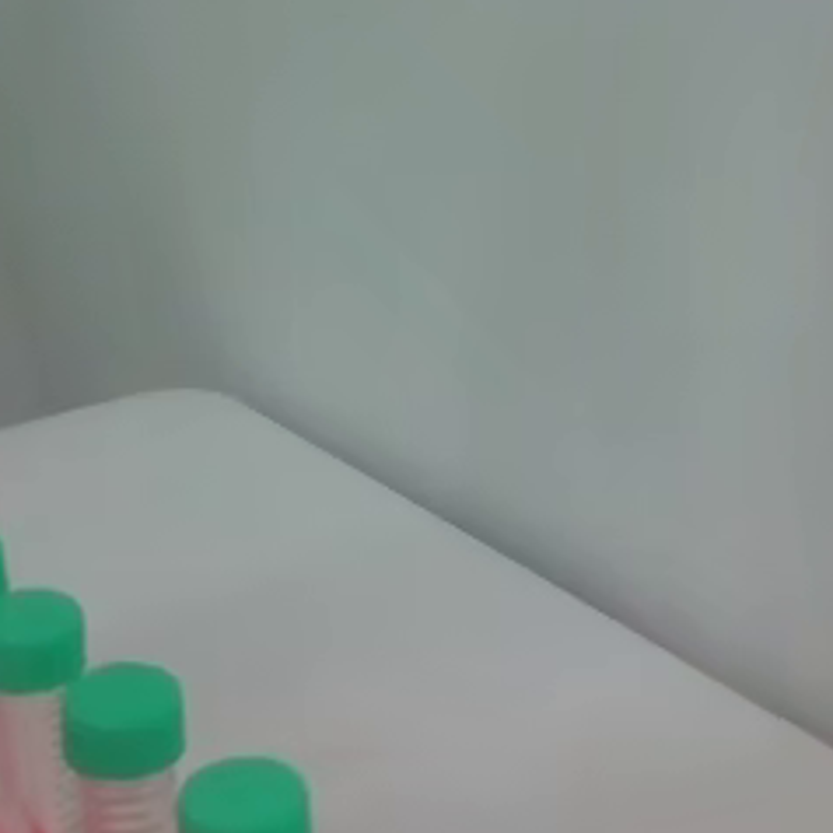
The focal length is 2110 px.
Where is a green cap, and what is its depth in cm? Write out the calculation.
Location: (243, 806)
Edge pixels: (180, 824), (309, 824)
Size in the image = 309 − 180 = 129 px
True size ≈ 1.9 cm
Depth = focal length × true size / size in the image = 2110 × 1.9 / 129 = 31.1 cm
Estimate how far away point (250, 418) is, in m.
0.70
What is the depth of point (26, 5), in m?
0.81
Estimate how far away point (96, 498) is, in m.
0.64
